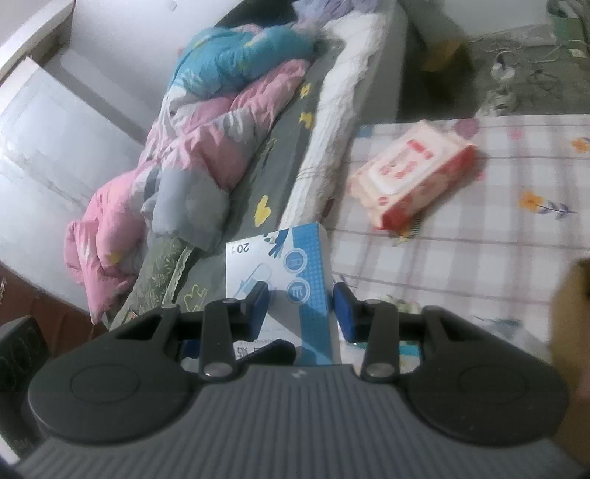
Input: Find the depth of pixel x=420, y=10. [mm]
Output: 1088 millimeters
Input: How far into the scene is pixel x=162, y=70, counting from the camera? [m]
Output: 2.304 meters
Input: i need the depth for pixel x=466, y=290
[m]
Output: 0.288 meters
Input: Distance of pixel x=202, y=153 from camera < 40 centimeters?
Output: No
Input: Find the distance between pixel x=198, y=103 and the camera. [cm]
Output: 90.1 centimeters
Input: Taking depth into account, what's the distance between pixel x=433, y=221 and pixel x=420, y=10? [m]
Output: 1.501 meters
